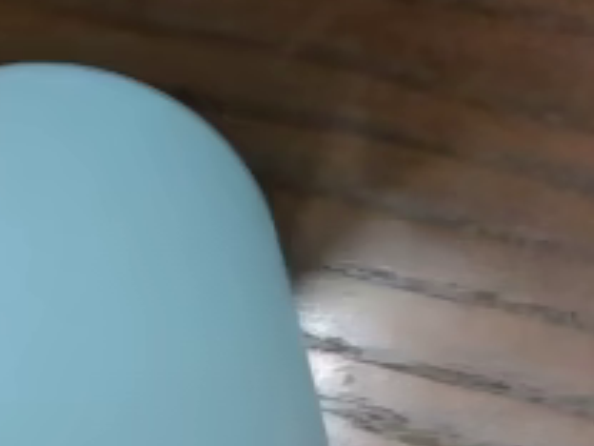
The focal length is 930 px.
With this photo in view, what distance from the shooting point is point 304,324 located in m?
0.14

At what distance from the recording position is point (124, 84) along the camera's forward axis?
0.12 meters

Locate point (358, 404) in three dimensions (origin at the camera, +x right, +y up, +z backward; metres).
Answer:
(0.009, -0.027, -0.141)

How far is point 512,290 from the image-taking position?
0.13 metres

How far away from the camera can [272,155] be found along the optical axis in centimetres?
13.0

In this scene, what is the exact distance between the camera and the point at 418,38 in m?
0.12

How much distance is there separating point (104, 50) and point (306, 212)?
0.04 metres

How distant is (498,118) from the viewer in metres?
0.13

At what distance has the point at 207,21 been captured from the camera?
0.409 ft

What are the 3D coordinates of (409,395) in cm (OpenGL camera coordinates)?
(1.7, -2.6, -14.0)

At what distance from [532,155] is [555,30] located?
1.7cm

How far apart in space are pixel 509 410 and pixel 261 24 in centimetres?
6.7

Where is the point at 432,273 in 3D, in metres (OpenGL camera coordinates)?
(0.019, -0.007, -0.134)

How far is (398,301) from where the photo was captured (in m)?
0.14

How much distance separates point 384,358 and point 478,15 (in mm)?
51

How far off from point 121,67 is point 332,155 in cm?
3.2

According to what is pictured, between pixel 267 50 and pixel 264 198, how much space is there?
2.1 centimetres

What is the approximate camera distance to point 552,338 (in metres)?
0.14
